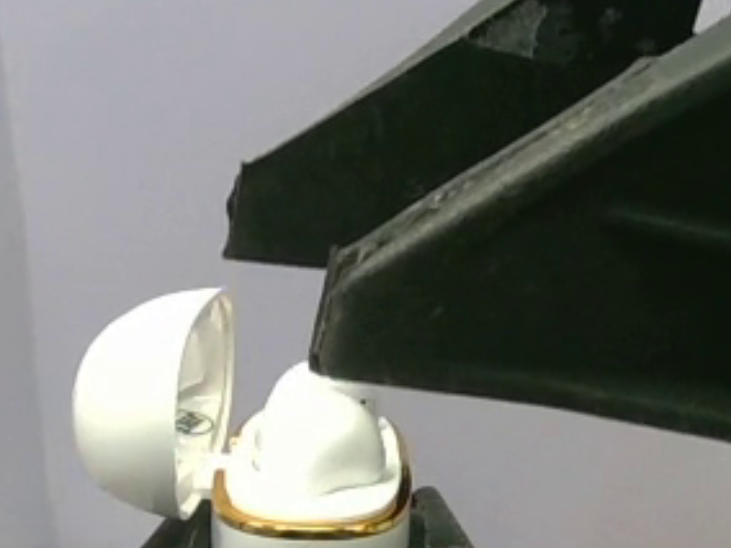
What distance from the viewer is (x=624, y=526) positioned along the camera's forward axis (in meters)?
0.742

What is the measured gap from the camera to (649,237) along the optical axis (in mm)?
119

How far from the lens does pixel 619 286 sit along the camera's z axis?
120 millimetres

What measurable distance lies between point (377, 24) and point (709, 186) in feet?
2.164

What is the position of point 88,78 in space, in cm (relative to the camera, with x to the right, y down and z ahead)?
(-23.0, -16.1, 85.8)

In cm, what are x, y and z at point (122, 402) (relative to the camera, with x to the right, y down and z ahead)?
(-2.6, 1.4, 10.6)

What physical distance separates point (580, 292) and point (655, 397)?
1.7 cm

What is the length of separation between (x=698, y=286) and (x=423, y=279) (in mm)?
35

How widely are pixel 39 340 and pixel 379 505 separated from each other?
0.879 meters

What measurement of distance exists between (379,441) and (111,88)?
2.570 feet

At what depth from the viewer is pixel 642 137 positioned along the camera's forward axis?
115 millimetres

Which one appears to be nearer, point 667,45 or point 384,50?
point 667,45

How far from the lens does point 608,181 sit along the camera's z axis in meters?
0.116

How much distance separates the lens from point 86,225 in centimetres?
88.7

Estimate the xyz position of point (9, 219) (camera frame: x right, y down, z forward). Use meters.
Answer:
(-0.314, -0.046, 0.896)

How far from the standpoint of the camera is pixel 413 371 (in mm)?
116

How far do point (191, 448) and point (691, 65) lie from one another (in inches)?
2.87

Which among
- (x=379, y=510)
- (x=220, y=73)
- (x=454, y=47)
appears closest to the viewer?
(x=379, y=510)

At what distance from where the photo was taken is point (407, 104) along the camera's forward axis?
0.548ft

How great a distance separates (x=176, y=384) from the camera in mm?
107

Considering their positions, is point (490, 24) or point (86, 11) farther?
point (86, 11)

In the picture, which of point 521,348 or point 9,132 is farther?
point 9,132

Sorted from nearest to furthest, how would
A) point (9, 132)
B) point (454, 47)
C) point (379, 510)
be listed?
point (379, 510)
point (454, 47)
point (9, 132)
